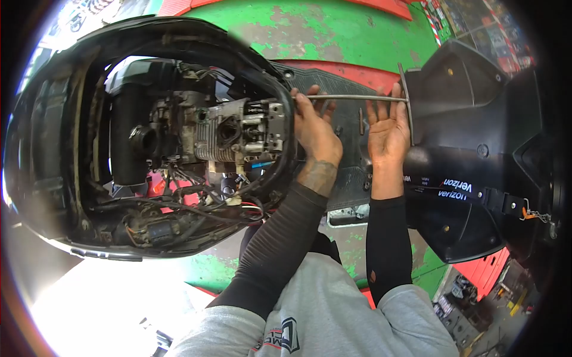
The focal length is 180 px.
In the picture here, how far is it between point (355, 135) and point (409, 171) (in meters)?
0.19

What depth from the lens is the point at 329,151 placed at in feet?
0.94

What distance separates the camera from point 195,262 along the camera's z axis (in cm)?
143.3

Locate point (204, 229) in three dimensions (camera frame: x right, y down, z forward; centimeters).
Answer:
(-14.2, 8.8, 29.6)

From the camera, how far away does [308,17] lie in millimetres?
1023

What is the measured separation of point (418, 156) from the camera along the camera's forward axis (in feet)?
1.07

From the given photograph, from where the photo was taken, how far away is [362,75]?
27.07 inches

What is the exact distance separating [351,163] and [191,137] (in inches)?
17.03

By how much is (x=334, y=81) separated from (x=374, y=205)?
364 mm

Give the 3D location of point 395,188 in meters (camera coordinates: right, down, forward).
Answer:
(0.199, 0.014, 0.285)

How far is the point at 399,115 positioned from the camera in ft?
0.89

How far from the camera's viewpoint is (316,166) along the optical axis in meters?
0.29

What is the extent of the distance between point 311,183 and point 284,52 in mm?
1232

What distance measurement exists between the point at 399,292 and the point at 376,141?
27.9cm

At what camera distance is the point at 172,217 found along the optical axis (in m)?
0.26

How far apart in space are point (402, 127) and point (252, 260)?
1.131ft

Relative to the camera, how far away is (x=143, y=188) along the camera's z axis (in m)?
0.81

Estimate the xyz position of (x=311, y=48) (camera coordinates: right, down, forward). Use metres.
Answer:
(0.202, -0.979, 1.084)
